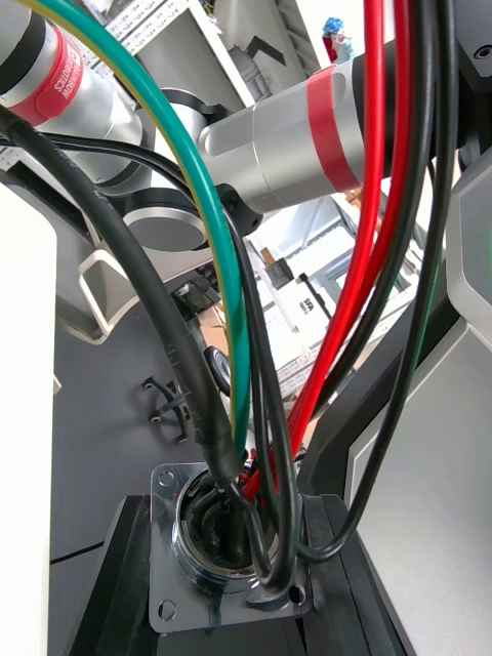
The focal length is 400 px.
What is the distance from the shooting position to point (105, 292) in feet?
4.248

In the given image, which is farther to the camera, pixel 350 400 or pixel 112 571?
pixel 350 400

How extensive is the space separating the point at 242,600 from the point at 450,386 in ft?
0.343

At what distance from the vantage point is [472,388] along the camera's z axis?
141 mm

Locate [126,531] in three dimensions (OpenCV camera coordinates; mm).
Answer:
(-27, 48, 92)

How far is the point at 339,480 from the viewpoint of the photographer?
0.183 m

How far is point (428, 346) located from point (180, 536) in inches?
4.88

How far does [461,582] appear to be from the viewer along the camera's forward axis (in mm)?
128

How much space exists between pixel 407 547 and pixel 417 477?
2.5 centimetres

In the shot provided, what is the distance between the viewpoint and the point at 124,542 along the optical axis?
90mm

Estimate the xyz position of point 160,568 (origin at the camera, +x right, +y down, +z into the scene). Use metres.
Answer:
(-0.018, 0.053, 0.087)

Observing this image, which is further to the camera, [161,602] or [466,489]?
[466,489]

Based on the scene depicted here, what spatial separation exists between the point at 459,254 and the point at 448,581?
0.113 m

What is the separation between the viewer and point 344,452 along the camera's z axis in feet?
0.604

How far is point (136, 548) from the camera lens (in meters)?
0.090

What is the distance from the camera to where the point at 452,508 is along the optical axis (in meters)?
0.136

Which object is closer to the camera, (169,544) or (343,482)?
(169,544)
